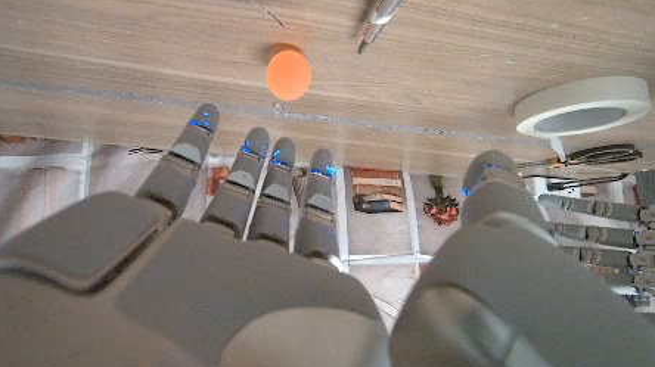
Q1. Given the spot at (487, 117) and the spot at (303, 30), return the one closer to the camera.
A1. Of the spot at (487, 117) and the spot at (303, 30), the shallower in depth is the spot at (303, 30).

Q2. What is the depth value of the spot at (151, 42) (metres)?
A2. The spot at (151, 42) appears at a camera distance of 0.269 m.

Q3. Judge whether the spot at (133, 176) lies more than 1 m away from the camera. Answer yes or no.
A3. no

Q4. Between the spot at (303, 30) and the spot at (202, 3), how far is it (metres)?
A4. In the real scene, the spot at (202, 3) and the spot at (303, 30) are separated by 0.080 m, point to point.

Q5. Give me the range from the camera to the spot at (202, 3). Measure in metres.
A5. The spot at (202, 3) lies at roughly 0.227 m from the camera.

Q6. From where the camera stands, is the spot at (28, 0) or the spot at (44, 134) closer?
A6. Weighing the spot at (28, 0) against the spot at (44, 134) for camera distance, the nearer is the spot at (28, 0).

